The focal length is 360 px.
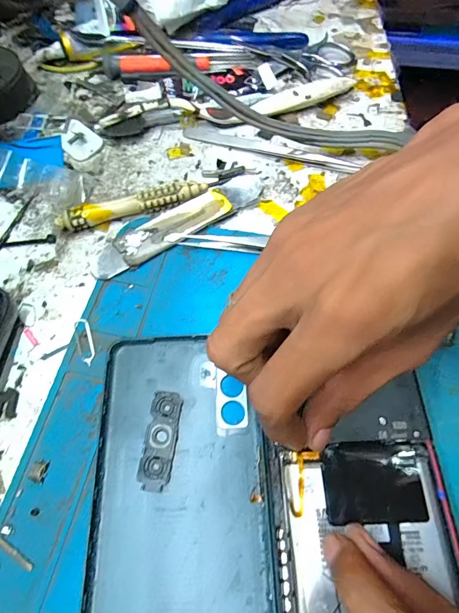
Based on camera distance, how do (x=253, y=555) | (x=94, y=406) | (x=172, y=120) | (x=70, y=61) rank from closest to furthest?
(x=253, y=555) < (x=94, y=406) < (x=172, y=120) < (x=70, y=61)

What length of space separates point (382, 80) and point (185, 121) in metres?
0.155

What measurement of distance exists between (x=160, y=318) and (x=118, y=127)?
144 millimetres

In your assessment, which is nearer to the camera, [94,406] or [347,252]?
[347,252]

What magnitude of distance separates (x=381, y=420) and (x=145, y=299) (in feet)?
0.440

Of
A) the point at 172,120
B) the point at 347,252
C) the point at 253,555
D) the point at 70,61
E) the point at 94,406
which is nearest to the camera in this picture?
the point at 347,252

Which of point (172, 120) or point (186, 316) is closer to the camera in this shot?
point (186, 316)

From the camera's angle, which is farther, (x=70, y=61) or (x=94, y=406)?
(x=70, y=61)

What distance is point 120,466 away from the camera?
0.165m

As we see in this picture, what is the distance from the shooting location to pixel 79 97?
11.15 inches

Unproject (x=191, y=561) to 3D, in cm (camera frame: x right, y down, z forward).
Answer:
(-1.6, 10.5, 15.0)

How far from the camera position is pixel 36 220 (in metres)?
0.234

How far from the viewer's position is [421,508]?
14.7cm

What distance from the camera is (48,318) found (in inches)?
7.99

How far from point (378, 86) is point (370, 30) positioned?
0.259 ft

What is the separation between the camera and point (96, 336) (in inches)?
7.64

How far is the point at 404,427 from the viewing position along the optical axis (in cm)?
16.1

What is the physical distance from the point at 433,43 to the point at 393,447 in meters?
1.117

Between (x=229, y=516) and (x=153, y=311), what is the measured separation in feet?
0.348

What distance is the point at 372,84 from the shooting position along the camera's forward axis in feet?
0.905

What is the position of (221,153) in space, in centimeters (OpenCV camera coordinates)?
(-0.5, -10.7, 25.3)

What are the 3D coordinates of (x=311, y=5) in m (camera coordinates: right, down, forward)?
(0.075, -0.272, 0.328)

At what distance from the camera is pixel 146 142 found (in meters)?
0.260
